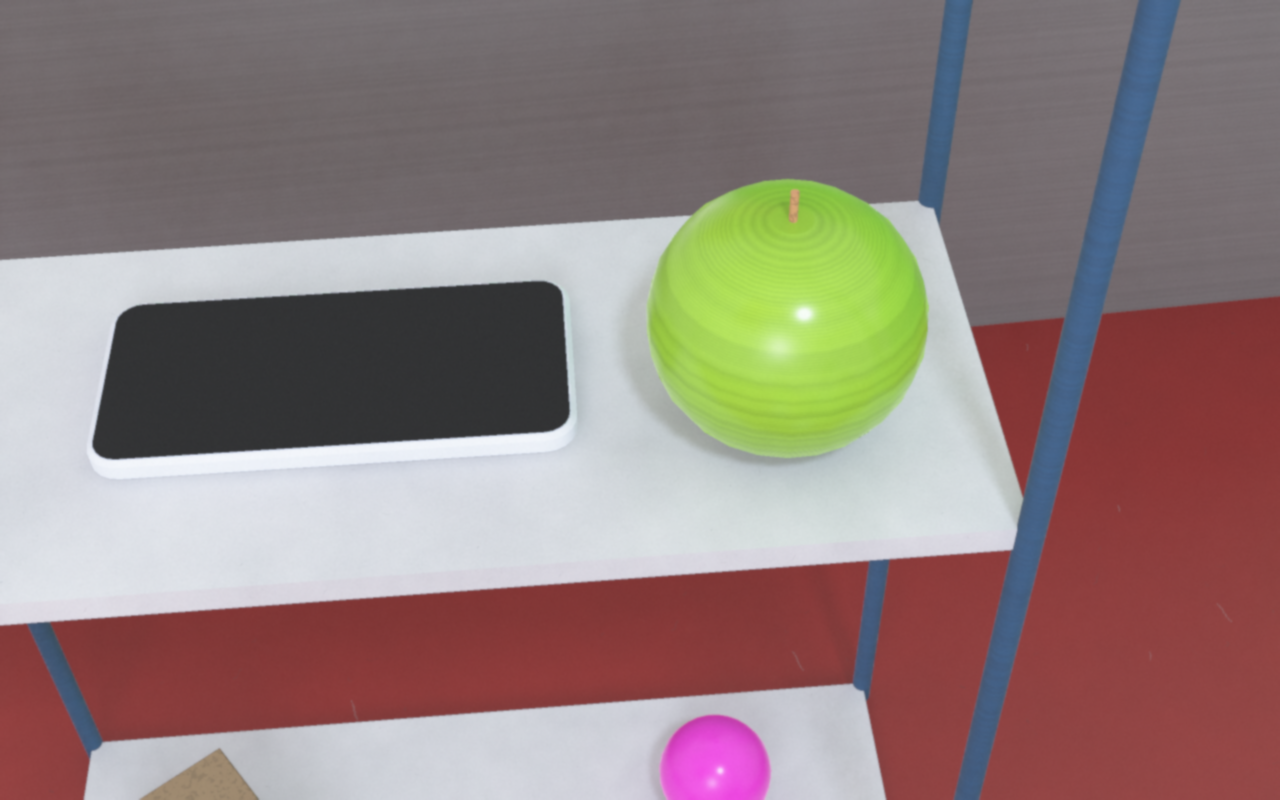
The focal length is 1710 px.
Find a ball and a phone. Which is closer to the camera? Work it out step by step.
Ball: pixel (715, 761), depth ≈ 74.7 cm
Phone: pixel (335, 379), depth ≈ 54.1 cm
Comparison: 54.1 < 74.7
Closer: phone
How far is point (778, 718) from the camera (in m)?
0.82
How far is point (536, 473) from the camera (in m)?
0.52
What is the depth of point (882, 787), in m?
0.79
